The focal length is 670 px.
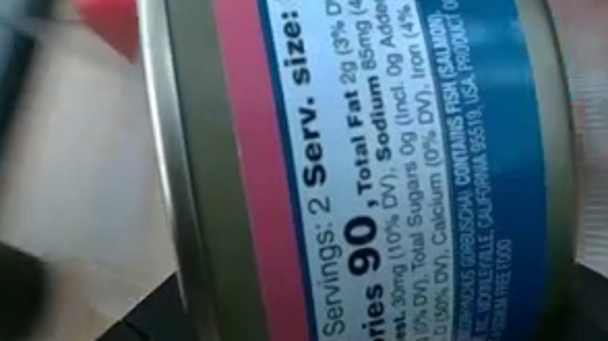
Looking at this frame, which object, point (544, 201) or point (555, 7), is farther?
point (555, 7)

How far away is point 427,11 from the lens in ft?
0.238

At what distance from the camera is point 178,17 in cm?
6.8

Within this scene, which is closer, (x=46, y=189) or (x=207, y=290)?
(x=207, y=290)

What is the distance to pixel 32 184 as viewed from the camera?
0.447 meters

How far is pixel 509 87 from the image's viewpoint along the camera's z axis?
7.2 centimetres

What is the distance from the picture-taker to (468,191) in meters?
0.072

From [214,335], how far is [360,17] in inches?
1.44

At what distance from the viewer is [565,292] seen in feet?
0.260

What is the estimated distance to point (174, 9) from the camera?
0.069m

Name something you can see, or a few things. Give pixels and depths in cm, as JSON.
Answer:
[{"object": "can", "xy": [352, 141], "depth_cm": 6.9}]

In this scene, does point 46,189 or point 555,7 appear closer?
point 555,7

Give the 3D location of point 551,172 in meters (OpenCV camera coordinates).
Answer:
(0.028, 0.000, 0.074)

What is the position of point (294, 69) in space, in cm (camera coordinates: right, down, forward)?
(-0.1, -1.0, 6.8)

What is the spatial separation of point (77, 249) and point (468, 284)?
1.203ft

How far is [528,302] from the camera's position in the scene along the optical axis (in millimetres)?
79

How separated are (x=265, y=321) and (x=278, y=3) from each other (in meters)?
0.033
